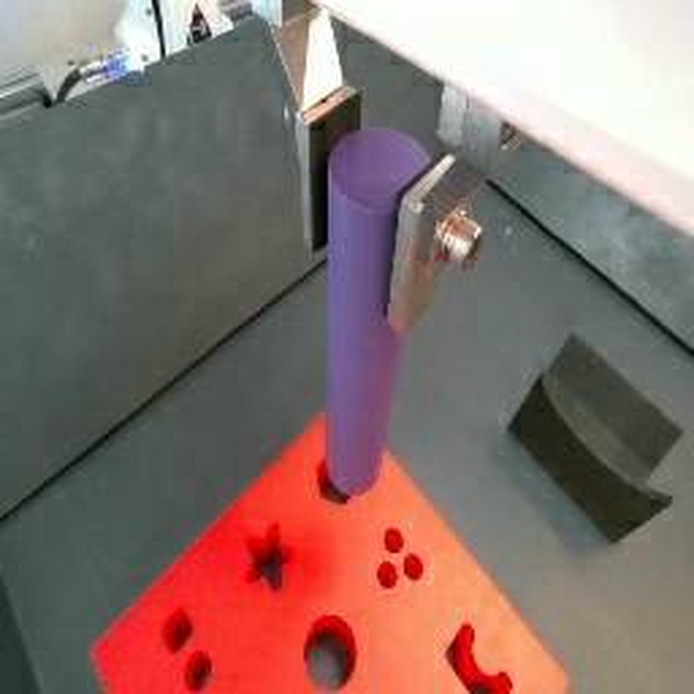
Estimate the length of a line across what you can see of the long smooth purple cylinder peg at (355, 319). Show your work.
True span ≈ 15.6 cm
Edge pixels: (331, 481), (384, 127)
Span in the image = √((384 - 331)² + (481 - 127)²) = 358 px
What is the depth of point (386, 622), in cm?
29.5
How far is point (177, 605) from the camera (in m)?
0.290
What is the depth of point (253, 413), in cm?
41.7
